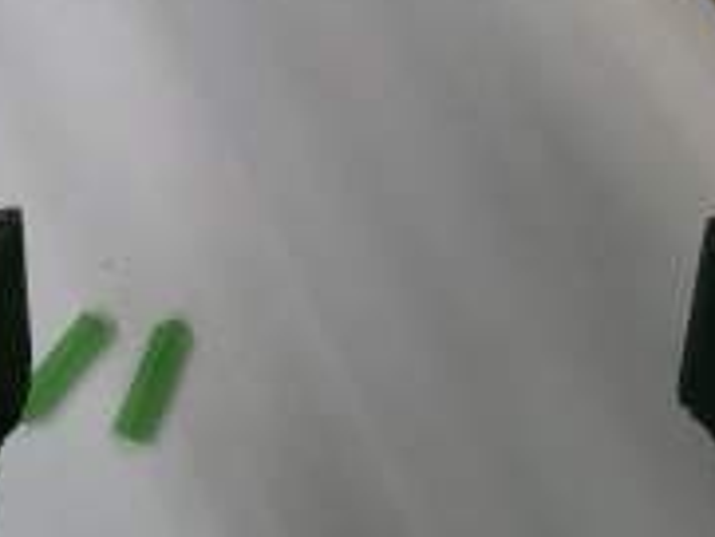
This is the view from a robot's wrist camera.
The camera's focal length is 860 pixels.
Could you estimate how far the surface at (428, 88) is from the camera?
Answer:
0.204 meters, roughly.
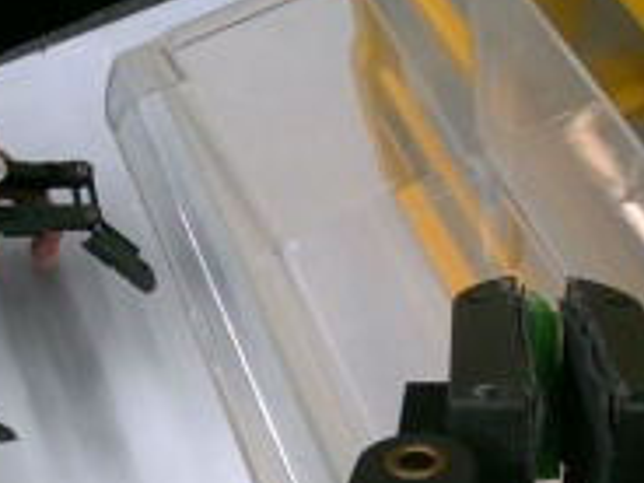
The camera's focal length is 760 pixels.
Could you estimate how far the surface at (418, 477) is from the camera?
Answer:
0.068 meters, roughly.
